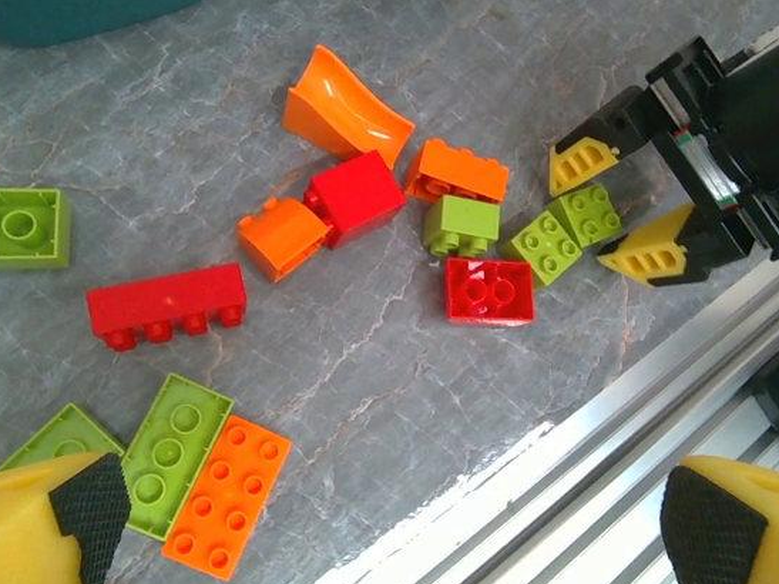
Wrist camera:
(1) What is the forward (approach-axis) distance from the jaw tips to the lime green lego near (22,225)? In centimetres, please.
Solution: Around 15.6cm to go.
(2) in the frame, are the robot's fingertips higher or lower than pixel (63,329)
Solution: In the frame, the robot's fingertips appear lower than pixel (63,329).
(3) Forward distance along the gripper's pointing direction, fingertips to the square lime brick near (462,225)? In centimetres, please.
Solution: Approximately 19.8cm.
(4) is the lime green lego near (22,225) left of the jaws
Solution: yes
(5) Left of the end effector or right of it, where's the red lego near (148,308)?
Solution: I'd say left.
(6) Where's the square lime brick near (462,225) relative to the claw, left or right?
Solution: Looks like right.
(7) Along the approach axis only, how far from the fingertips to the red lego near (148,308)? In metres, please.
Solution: Something like 0.135m.
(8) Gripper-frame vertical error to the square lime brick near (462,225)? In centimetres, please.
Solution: Move the gripper 3.0cm down.
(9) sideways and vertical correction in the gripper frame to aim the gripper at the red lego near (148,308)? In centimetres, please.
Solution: Go 10.4cm left and 4.4cm down.
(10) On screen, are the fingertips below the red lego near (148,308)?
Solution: Yes.
